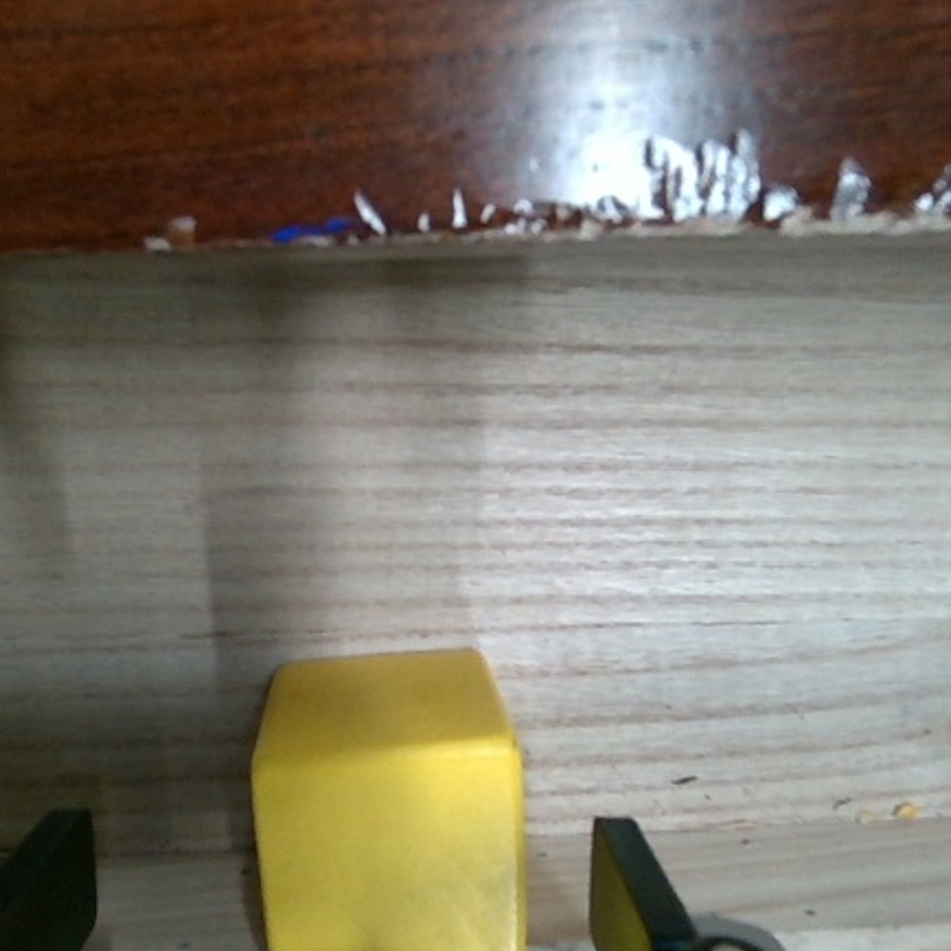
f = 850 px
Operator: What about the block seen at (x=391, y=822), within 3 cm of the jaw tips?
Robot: Yes
